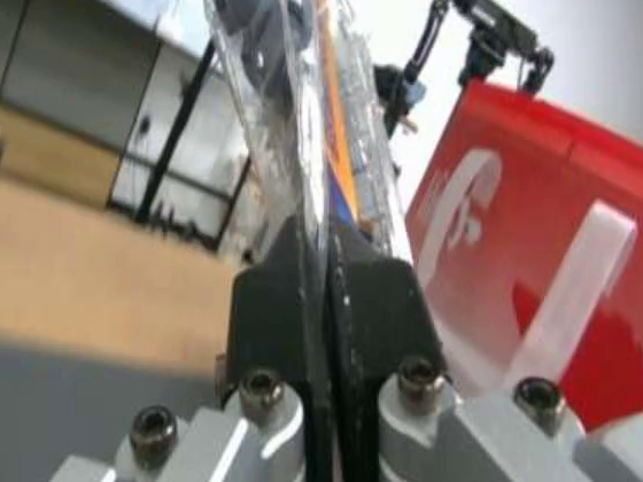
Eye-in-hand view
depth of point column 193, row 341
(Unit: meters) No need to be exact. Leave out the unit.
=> 0.53
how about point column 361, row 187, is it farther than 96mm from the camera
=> Yes.
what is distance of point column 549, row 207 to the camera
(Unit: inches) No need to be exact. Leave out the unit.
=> 14
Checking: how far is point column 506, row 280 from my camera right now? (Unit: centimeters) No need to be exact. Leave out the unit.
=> 38
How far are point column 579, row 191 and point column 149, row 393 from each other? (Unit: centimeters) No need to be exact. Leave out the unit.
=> 32
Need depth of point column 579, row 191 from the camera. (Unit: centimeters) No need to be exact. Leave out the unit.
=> 35
